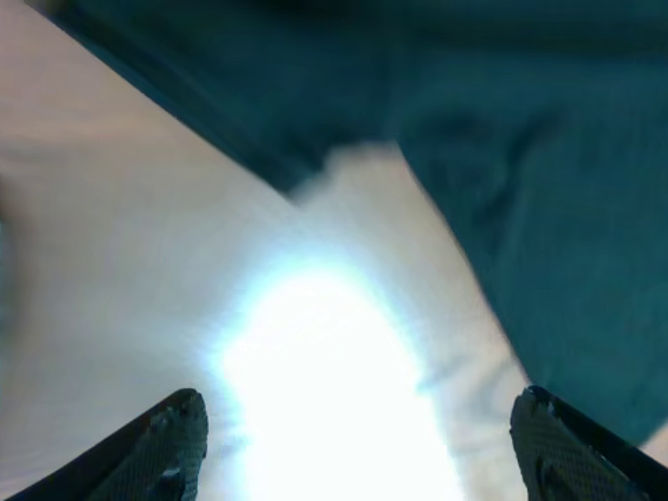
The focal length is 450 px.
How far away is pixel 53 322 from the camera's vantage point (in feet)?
0.795

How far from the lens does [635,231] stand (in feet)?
0.965

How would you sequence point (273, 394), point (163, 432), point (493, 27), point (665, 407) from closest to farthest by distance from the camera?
point (163, 432) < point (493, 27) < point (273, 394) < point (665, 407)

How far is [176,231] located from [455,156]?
6.30 inches

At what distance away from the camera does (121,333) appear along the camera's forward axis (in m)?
0.250

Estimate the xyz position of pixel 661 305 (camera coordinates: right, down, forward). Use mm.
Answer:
(241, 40, 315)

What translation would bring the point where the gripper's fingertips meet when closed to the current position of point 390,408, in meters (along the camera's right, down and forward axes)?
(0.032, 0.070, 0.199)

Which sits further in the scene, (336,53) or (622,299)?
(622,299)

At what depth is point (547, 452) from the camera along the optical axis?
7.7cm

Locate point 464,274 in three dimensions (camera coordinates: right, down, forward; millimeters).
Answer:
(82, 15, 280)

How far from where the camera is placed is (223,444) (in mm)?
278

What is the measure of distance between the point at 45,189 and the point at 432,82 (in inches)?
8.05

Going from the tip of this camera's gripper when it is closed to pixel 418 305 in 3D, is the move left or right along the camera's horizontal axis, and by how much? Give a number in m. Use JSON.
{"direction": "right", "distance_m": 0.048}

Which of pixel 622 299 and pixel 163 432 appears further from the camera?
pixel 622 299

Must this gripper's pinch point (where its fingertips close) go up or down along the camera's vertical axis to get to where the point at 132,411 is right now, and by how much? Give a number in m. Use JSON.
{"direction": "down", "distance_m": 0.058}

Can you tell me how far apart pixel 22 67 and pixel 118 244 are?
9.0 centimetres

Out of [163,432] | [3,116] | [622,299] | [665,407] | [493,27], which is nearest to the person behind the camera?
[163,432]

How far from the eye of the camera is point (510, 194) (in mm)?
269

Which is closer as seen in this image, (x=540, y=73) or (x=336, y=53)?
(x=336, y=53)

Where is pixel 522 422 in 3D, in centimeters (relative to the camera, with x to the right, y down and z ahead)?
(3.8, 3.5, 8.9)

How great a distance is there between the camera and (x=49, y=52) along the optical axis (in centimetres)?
21.3

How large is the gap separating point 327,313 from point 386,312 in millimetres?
36

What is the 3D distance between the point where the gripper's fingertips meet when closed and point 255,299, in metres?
0.171

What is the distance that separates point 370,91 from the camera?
0.241 meters

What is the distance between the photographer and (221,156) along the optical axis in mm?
237

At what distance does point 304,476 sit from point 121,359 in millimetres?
137

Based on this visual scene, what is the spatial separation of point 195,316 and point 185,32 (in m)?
0.145
